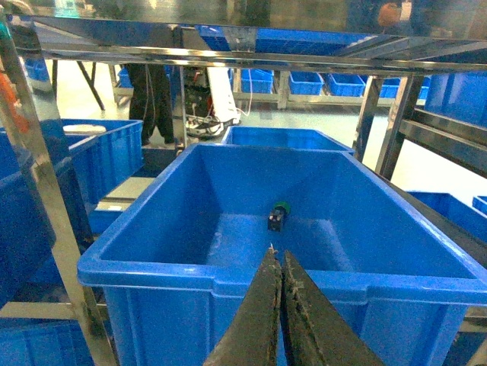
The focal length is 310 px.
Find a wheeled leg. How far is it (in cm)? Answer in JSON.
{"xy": [409, 87], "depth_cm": 95.4}
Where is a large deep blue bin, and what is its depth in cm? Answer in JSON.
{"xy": [175, 270], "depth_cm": 24.4}
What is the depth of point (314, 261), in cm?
57.9
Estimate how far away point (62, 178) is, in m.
0.35
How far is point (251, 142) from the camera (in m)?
1.10
